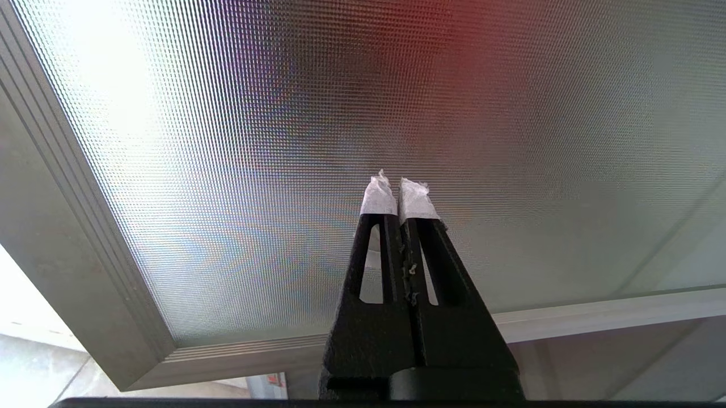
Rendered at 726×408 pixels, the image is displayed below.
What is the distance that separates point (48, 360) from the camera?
1060 mm

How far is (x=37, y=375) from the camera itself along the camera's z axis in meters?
1.031

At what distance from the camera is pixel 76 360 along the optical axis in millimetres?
1065
